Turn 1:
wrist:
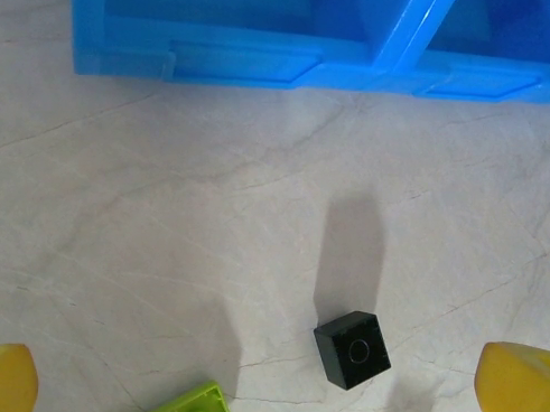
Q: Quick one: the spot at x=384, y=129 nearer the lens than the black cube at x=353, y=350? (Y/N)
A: N
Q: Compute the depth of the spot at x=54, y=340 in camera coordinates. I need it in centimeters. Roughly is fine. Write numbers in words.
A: twenty centimetres
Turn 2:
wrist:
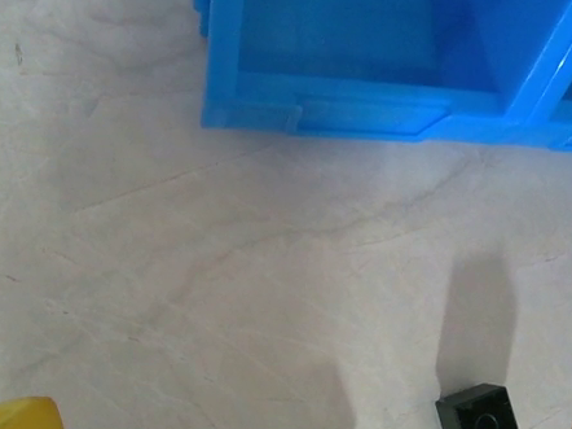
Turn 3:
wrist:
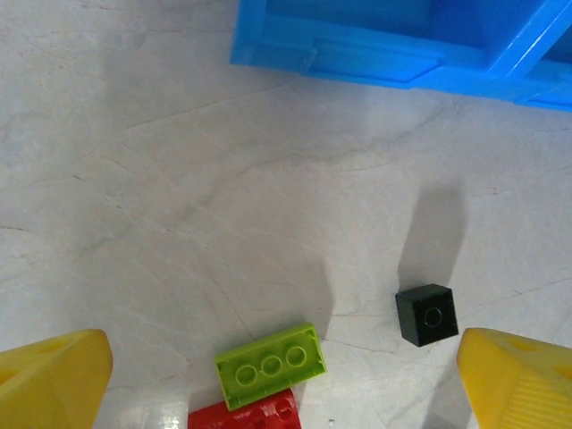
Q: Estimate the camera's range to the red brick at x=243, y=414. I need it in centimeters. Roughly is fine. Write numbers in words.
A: twenty centimetres
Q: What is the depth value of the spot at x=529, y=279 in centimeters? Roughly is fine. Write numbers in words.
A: twenty-seven centimetres
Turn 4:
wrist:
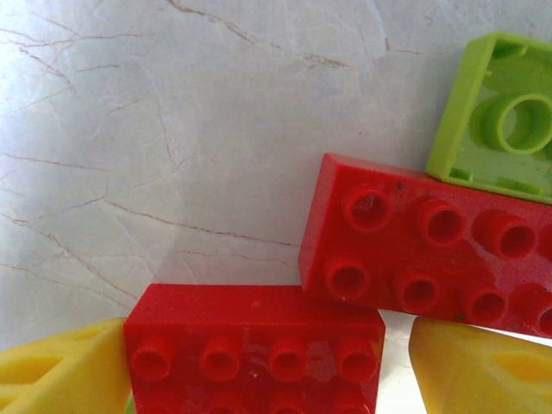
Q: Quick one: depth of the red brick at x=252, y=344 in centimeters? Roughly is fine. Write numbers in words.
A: eight centimetres
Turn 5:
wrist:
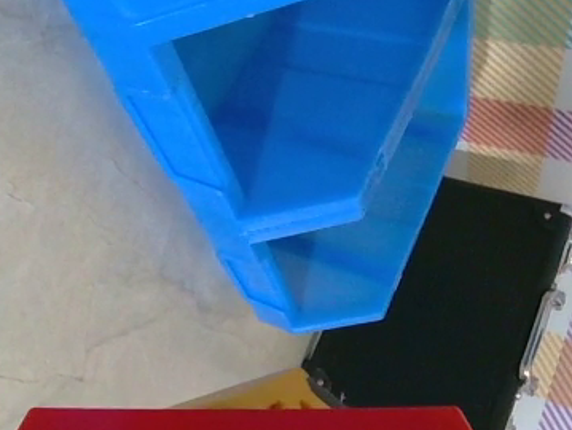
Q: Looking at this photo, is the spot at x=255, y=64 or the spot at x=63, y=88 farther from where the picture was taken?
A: the spot at x=255, y=64
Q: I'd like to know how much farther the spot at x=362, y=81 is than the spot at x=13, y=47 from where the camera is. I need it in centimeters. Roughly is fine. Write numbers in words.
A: thirteen centimetres
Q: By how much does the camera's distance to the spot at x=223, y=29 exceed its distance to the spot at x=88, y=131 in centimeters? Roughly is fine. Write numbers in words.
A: eight centimetres
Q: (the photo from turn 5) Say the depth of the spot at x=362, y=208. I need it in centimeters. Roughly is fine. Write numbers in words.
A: thirty-five centimetres
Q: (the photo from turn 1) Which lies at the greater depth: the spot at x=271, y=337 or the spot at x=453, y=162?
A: the spot at x=453, y=162
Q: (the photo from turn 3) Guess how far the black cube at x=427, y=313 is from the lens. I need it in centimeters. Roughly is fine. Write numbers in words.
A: twenty-three centimetres
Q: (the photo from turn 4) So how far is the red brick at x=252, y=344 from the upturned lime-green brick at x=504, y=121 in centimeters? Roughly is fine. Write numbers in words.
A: eight centimetres
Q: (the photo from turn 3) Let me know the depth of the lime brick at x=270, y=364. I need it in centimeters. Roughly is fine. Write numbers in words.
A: twenty-one centimetres
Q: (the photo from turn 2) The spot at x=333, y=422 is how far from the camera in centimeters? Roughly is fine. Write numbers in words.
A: twenty-five centimetres
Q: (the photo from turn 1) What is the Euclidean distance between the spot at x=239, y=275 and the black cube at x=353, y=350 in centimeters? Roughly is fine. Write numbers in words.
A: seven centimetres
